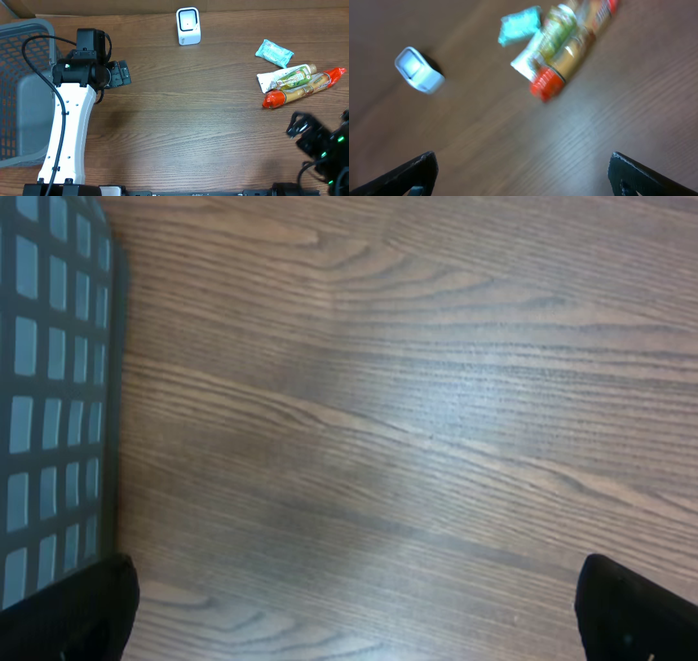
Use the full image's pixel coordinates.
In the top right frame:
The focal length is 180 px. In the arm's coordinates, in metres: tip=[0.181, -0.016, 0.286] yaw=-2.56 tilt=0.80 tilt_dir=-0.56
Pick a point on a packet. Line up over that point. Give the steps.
Packet: at (521, 24)
Where the gripper would land: (581, 152)
Gap right in the picture: about -0.126 m
Gap up in the picture: about 0.331 m
Picture right, in the arm's axes = (cos(yaw), sin(yaw)) = (cos(-2.56), sin(-2.56)) = (-0.836, -0.549)
Picture up, in the arm's axes = (-sin(yaw), cos(yaw)) = (0.549, -0.836)
Move = gap right * picture right + gap up * picture up = -0.126 * (-0.836, -0.549) + 0.331 * (0.549, -0.836) = (0.287, -0.208) m
New position = tip + move = (0.181, -0.016) + (0.287, -0.208) = (0.468, -0.224) m
Length of the move = sqrt(0.287^2 + (-0.208)^2) = 0.354 m
Lined up to begin with (within 0.02 m)? 0.354 >= 0.02, so no
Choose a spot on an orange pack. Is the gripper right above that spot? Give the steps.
Orange pack: at (570, 57)
Where the gripper would land: (581, 152)
Gap right in the picture: about 0.001 m
Gap up in the picture: about 0.189 m
Picture right, in the arm's axes = (cos(yaw), sin(yaw)) = (cos(-2.56), sin(-2.56)) = (-0.836, -0.549)
Picture up, in the arm's axes = (-sin(yaw), cos(yaw)) = (0.549, -0.836)
Move = gap right * picture right + gap up * picture up = 0.001 * (-0.836, -0.549) + 0.189 * (0.549, -0.836) = (0.103, -0.159) m
New position = tip + move = (0.181, -0.016) + (0.103, -0.159) = (0.284, -0.175) m
Length of the move = sqrt(0.103^2 + (-0.159)^2) = 0.189 m
Lined up (within 0.02 m)? 0.189 >= 0.02, so no
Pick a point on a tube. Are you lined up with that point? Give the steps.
Tube: at (546, 40)
Where the gripper would land: (581, 152)
Gap right in the picture: about -0.041 m
Gap up in the picture: about 0.220 m
Picture right, in the arm's axes = (cos(yaw), sin(yaw)) = (cos(-2.56), sin(-2.56)) = (-0.836, -0.549)
Picture up, in the arm's axes = (-sin(yaw), cos(yaw)) = (0.549, -0.836)
Move = gap right * picture right + gap up * picture up = -0.041 * (-0.836, -0.549) + 0.220 * (0.549, -0.836) = (0.155, -0.161) m
New position = tip + move = (0.181, -0.016) + (0.155, -0.161) = (0.336, -0.177) m
Length of the move = sqrt(0.155^2 + (-0.161)^2) = 0.223 m
Lined up (within 0.02 m)? 0.223 >= 0.02, so no
